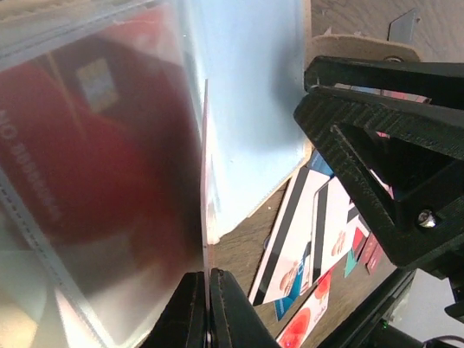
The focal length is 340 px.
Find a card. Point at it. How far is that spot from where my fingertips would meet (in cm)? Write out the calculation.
Where the fingertips would meet: at (208, 291), depth ~ 9.5 cm
Card: at (282, 276), depth ~ 21.4 cm
Forward = object depth - fingertip depth = 21.4 - 9.5 = 11.9 cm
Right of the fingertips ~ 4.8 cm
Down from the fingertips ~ 3.4 cm
Straight-line distance = sqrt(forward**2 + right**2 + down**2) = sqrt(11.9**2 + 4.8**2 + 3.4**2) = 13.3 cm
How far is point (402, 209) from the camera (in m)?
0.137
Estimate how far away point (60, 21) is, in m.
0.076
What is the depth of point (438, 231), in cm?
12.3
